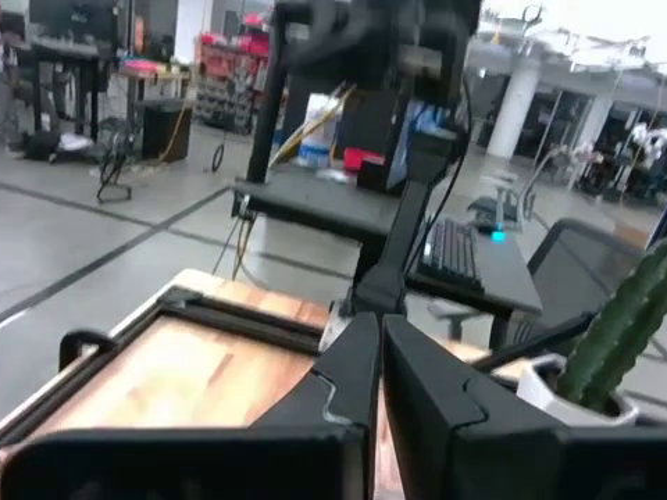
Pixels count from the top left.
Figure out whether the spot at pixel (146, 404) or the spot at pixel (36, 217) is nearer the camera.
Of the spot at pixel (36, 217) and the spot at pixel (146, 404), the shallower in depth is the spot at pixel (146, 404).
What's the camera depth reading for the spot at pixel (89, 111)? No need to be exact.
Along the camera's viewing axis, the spot at pixel (89, 111) is 3.7 m out.
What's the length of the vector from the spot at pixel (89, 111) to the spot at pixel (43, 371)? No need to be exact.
The Euclidean distance from the spot at pixel (89, 111) to the spot at pixel (43, 371) measures 2.7 m.
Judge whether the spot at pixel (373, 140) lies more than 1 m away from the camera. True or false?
true
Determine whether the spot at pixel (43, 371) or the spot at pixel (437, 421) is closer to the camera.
Out of the spot at pixel (43, 371) and the spot at pixel (437, 421), closest to the camera is the spot at pixel (437, 421).
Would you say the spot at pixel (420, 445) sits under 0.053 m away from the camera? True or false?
false
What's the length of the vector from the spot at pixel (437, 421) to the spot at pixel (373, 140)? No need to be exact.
A straight line from the spot at pixel (437, 421) to the spot at pixel (373, 140) would be 1.4 m long.
